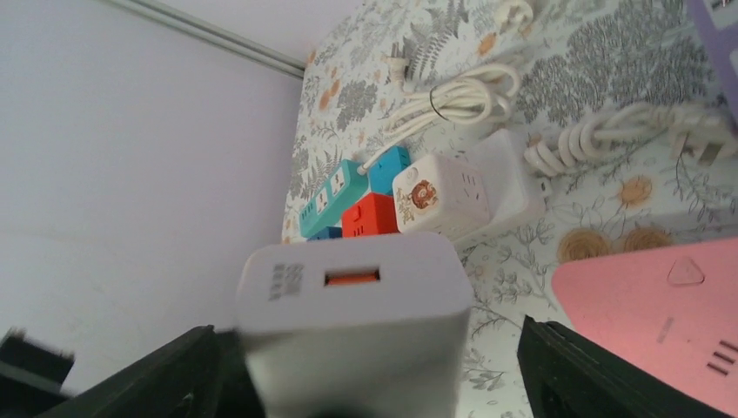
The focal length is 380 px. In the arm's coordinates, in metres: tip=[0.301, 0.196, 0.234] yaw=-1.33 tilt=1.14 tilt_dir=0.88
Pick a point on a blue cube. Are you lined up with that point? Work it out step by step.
Blue cube: at (392, 161)
Where the gripper would land if it went straight down: (378, 345)
Gap right in the picture ≈ -0.237 m, after correcting for the viewing angle (in raw pixels, the point is right of the landing spot)
Gap up in the picture ≈ 0.226 m
Picture right, in the arm's axes = (cos(yaw), sin(yaw)) = (cos(-1.33), sin(-1.33)) = (0.238, -0.971)
Picture up, in the arm's axes = (-sin(yaw), cos(yaw)) = (0.971, 0.238)
Move = gap right × picture right + gap up × picture up = -0.237 × (0.238, -0.971) + 0.226 × (0.971, 0.238) = (0.163, 0.284) m
Target = tip + move = (0.301, 0.196) + (0.163, 0.284) = (0.464, 0.480) m
Distance to move = √(0.163² + 0.284²) = 0.327 m
Lined up (within 0.02 m)? 0.327 ≥ 0.02, so no
